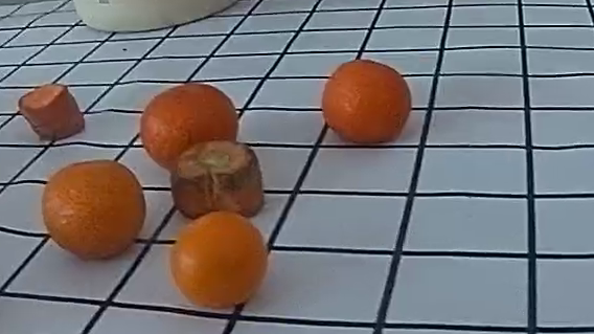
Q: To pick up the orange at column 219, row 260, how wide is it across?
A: The orange at column 219, row 260 measures 3.2 cm across.
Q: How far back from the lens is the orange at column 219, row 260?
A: The estimated depth of the orange at column 219, row 260 from the camera is 24.3 cm.
